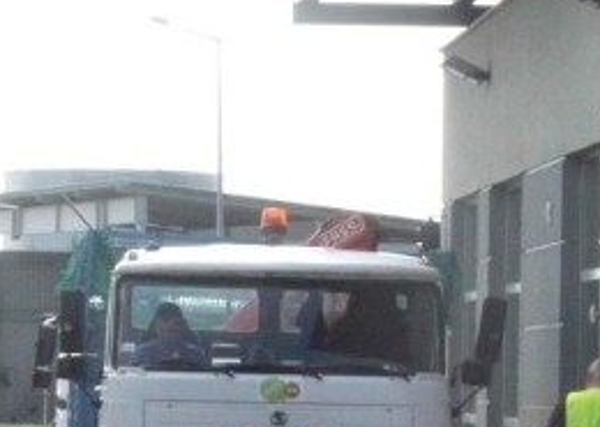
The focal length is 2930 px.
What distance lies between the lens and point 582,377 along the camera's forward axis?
74.4 ft

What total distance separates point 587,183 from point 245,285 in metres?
5.29

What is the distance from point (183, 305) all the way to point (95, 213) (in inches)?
2229

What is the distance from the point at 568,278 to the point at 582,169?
847mm

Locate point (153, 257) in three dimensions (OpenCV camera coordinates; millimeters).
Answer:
(-923, 276, 18458)

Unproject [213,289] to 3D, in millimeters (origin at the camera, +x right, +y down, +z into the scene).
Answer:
(-533, 469, 18043)

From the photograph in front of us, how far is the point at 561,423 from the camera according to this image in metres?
17.5

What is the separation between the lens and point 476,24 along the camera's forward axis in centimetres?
2718

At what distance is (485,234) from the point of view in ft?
88.1

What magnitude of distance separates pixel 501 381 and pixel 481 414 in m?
0.77

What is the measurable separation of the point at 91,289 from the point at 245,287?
6.13 m

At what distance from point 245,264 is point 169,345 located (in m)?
0.71

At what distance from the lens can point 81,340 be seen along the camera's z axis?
1900 centimetres

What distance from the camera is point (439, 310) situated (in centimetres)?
1821

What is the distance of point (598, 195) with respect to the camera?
2228cm

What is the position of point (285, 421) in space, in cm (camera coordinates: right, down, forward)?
(-9, 123, 1739)

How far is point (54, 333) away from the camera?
1009 inches

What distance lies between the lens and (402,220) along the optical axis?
56.4 meters
